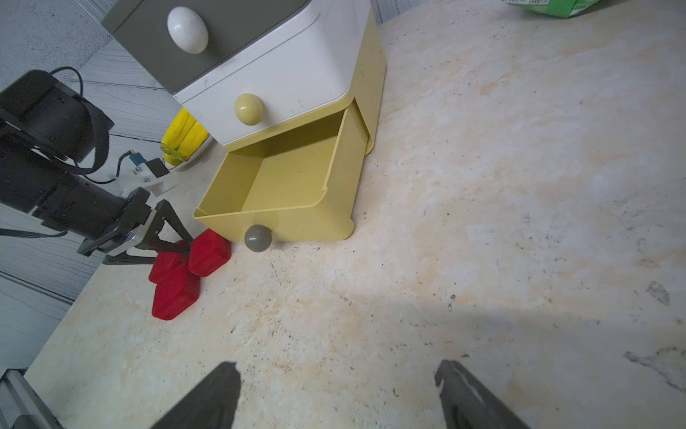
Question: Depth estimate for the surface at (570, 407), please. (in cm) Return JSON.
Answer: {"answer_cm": 12.3}

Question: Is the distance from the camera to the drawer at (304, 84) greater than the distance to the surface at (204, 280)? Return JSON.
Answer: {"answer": false}

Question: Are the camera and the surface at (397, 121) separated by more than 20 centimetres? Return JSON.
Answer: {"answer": true}

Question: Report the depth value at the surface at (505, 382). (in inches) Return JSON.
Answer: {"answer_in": 5.4}

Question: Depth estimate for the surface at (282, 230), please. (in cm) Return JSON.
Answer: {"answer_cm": 25.8}

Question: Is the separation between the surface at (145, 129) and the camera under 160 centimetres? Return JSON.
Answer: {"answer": true}

